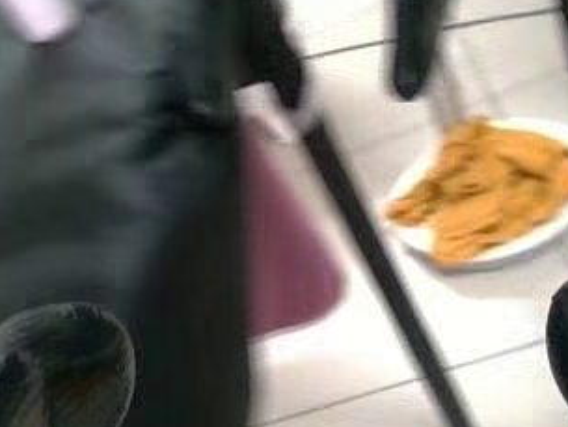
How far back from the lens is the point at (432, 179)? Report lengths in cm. 109.7 centimetres.
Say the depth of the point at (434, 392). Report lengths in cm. 84.7 centimetres.
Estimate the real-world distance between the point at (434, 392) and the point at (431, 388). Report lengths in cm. 0.8 centimetres.
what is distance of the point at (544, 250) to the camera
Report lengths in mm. 1048 millimetres.
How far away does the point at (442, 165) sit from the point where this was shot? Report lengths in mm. 1100 millimetres.
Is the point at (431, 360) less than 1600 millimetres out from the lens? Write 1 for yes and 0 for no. 1
